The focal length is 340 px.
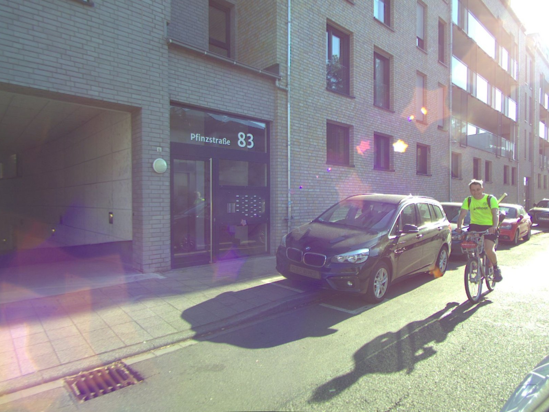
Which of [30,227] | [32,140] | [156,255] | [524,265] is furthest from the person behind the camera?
[30,227]

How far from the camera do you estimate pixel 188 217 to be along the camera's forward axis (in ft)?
30.3

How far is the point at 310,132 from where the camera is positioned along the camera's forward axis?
31.1 ft

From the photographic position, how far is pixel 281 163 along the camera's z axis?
8.70 metres

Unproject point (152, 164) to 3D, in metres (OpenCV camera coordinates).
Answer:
(-2.33, -0.76, 6.42)

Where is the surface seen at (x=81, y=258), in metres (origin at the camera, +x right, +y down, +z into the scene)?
(-5.06, 1.32, 8.84)

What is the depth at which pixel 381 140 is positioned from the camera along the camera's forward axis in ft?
41.2

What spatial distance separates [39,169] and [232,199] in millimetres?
9422

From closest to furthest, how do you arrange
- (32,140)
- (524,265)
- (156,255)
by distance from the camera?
1. (156,255)
2. (524,265)
3. (32,140)

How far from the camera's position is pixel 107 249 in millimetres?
8164

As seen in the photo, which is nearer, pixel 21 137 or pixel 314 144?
pixel 314 144

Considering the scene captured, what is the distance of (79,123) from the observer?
949 cm

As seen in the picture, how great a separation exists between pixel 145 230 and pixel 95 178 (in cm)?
320

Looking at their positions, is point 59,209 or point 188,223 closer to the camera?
point 188,223

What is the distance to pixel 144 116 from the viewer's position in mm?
6301

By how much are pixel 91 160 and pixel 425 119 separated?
13.0 m

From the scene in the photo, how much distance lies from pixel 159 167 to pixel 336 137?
6.14 meters

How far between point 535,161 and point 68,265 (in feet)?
113

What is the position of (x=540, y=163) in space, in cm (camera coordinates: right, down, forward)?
(2304, -350, 2999)

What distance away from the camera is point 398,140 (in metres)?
13.0

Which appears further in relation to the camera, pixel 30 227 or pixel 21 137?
pixel 30 227

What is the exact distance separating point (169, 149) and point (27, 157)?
35.1 ft

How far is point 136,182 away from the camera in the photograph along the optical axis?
6531 mm
